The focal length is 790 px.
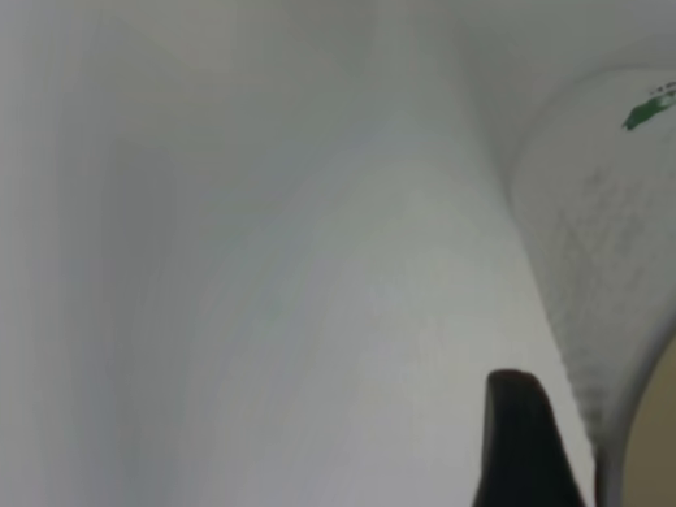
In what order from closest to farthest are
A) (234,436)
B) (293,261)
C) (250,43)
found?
(250,43) → (293,261) → (234,436)

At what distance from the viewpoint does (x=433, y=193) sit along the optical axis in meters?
0.237

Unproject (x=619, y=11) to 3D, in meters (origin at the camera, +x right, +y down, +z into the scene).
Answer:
(0.079, -0.068, 0.220)

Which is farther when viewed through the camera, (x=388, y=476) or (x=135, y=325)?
(x=388, y=476)

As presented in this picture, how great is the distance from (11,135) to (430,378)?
0.475ft

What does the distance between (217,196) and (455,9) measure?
3.38 inches

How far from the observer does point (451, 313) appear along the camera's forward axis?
25.1 cm

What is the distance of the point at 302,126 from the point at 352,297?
5.6 cm

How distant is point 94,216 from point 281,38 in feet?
0.245

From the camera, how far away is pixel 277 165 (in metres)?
0.232

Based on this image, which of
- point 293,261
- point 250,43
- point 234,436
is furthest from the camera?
point 234,436

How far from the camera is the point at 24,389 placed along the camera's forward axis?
0.253 meters

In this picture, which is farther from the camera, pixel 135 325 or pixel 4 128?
pixel 135 325

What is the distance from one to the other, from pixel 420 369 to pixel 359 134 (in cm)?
8.0

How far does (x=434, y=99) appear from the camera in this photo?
0.227m

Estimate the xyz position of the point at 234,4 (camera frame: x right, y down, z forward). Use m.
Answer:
(-0.028, -0.067, 0.216)

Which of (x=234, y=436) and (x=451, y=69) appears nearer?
(x=451, y=69)

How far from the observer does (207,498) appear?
27.1cm

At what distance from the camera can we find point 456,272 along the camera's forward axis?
24.6 centimetres

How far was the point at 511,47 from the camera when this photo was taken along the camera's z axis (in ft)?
0.731

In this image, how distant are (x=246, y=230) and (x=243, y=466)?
83mm

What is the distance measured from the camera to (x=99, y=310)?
0.245 metres

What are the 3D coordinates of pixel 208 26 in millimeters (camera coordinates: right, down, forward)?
(-35, -61, 218)
